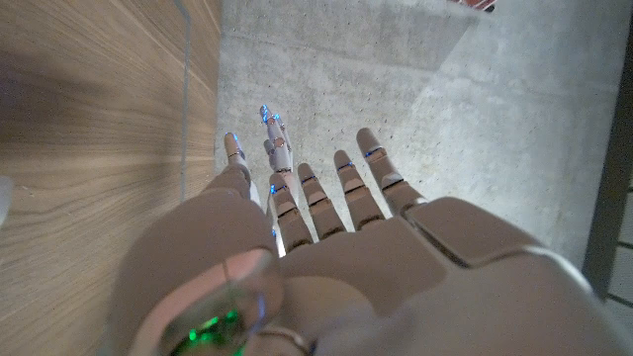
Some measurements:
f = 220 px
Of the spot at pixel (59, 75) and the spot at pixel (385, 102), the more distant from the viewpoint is the spot at pixel (385, 102).
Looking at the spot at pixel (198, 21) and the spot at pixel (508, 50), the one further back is the spot at pixel (508, 50).
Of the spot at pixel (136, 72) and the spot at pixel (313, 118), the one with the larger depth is the spot at pixel (313, 118).
